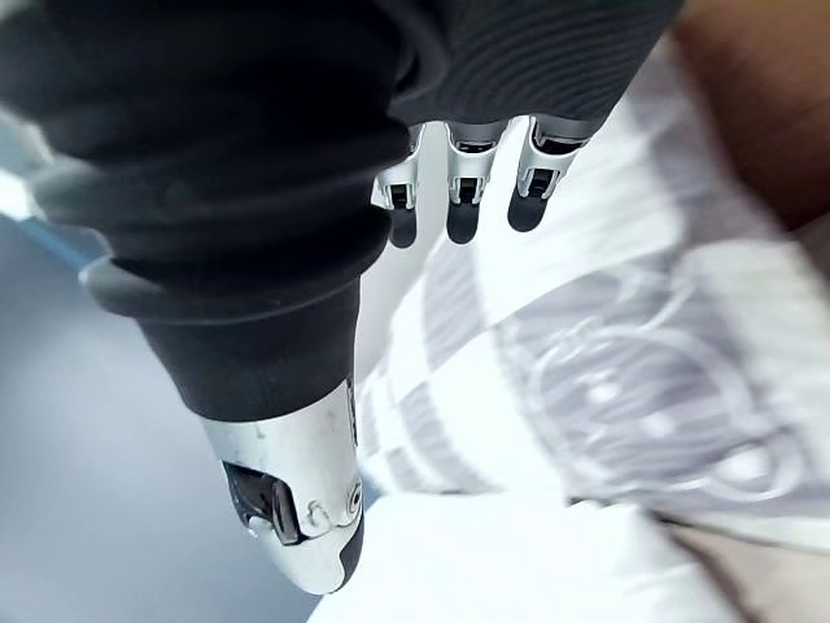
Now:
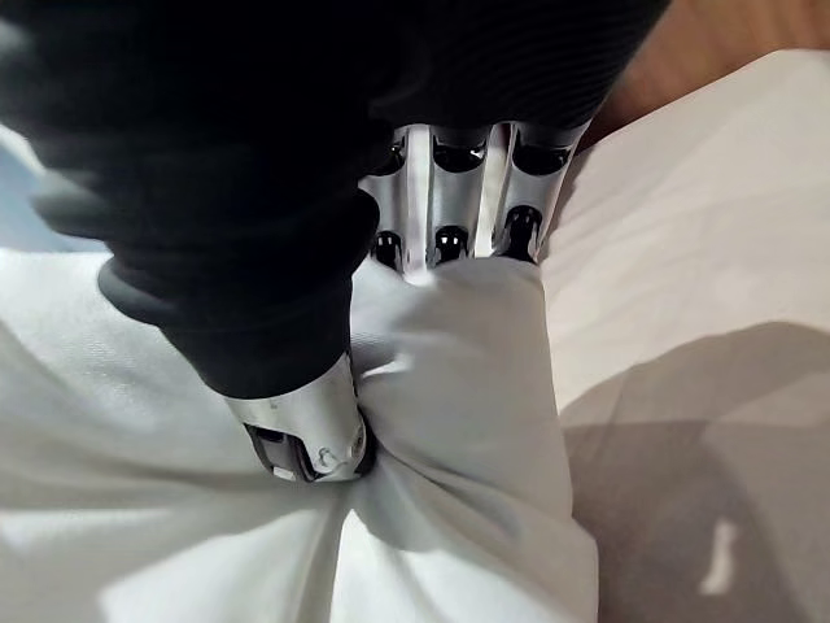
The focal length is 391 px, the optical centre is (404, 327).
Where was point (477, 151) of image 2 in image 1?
on the gripper
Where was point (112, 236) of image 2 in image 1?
on the gripper
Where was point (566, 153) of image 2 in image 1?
on the gripper
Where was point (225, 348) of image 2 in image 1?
on the gripper
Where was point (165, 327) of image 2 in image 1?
on the gripper
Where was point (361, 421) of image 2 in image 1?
on the gripper
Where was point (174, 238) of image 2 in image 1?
on the gripper
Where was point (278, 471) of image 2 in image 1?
on the gripper
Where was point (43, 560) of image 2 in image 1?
out of view
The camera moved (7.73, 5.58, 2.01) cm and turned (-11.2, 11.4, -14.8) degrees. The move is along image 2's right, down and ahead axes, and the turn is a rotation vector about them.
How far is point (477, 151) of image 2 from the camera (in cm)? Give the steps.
In image 1: it moves with the camera, so can't triangulate
Depth ≈ 10.5 cm
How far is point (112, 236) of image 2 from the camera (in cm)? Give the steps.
In image 1: it moves with the camera, so can't triangulate
Depth ≈ 4.7 cm
